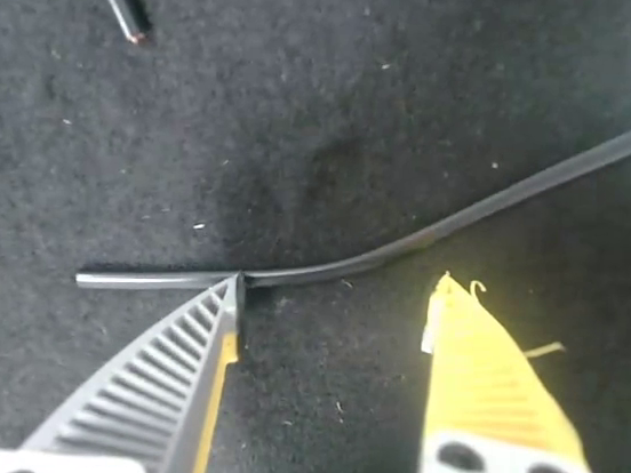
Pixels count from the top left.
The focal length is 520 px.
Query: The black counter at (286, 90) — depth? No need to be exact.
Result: approx. 106 millimetres
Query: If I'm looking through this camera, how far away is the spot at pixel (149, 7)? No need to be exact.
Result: approx. 99 millimetres
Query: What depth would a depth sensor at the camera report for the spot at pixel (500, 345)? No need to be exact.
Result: approx. 98 millimetres
